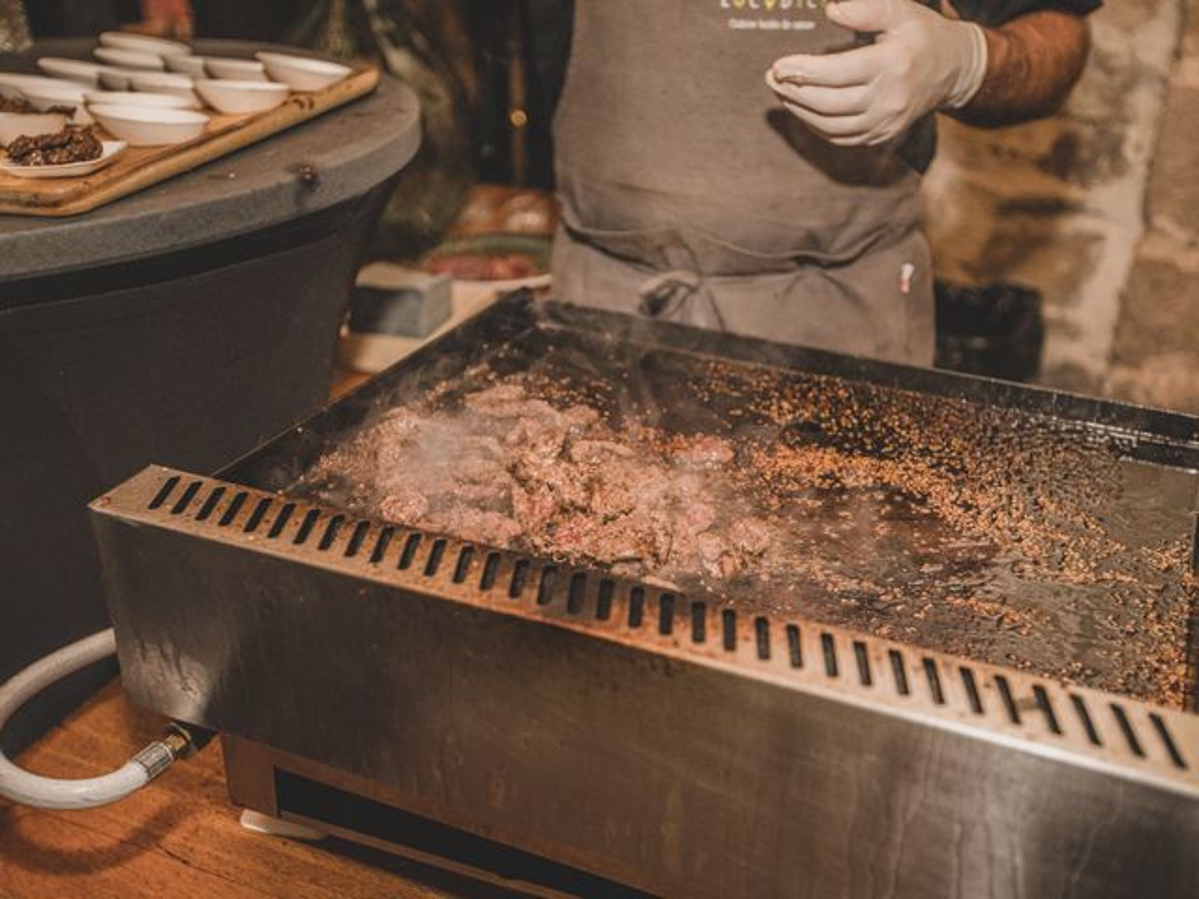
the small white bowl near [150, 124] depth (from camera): 141 cm
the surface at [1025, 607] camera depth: 123 cm
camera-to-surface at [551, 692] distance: 109 cm
